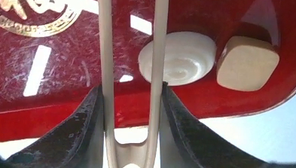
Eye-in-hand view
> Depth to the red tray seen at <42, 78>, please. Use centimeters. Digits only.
18.3
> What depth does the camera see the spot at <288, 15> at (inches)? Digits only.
5.6
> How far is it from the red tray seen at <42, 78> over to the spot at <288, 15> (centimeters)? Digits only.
13.1
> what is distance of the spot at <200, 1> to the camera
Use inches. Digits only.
5.7
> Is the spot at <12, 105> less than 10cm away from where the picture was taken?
nope
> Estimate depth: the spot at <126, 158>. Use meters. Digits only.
0.150
